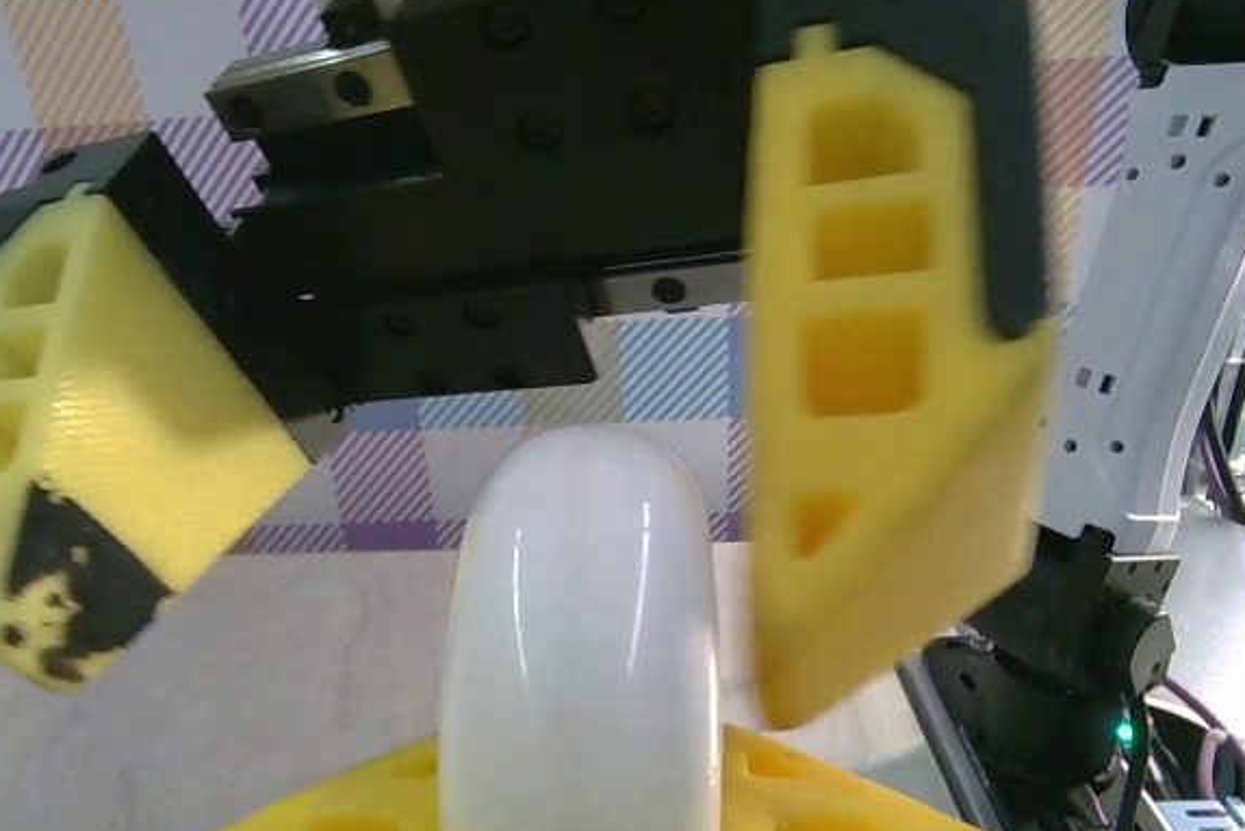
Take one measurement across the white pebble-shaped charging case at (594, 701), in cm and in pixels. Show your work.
Actual size ≈ 2.0 cm
Edges: (441, 701), (719, 701)
Size in pixels = 719 − 441 = 278 px
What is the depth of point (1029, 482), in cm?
7.2
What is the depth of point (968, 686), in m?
0.501
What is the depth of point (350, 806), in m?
0.069
